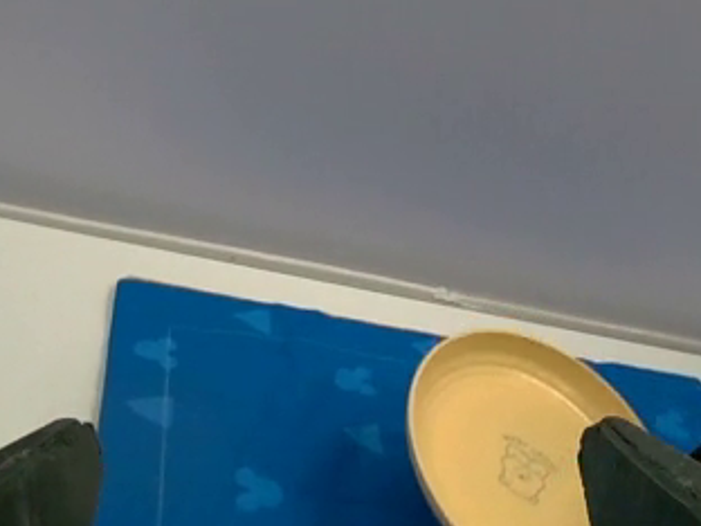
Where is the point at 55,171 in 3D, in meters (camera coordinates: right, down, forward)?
(-0.242, -0.073, 0.733)

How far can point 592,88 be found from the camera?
748 mm

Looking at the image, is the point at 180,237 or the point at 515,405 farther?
the point at 180,237

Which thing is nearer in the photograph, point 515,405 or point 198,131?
point 515,405

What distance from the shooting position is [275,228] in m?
0.791

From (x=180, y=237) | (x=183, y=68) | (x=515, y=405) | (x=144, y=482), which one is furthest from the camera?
(x=180, y=237)

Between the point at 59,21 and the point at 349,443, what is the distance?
37.4cm

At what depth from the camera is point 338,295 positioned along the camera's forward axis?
0.780 m

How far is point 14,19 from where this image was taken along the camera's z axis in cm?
65.8

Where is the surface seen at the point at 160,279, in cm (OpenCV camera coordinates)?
(-15.3, 1.5, 71.4)

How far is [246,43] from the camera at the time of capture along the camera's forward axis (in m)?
0.690

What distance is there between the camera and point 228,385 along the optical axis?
2.077ft

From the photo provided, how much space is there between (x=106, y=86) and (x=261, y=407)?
0.914 ft

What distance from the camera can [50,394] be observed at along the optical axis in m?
0.578

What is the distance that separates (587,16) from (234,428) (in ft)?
1.391

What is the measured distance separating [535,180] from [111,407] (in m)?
0.425

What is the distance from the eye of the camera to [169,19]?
67.1 cm
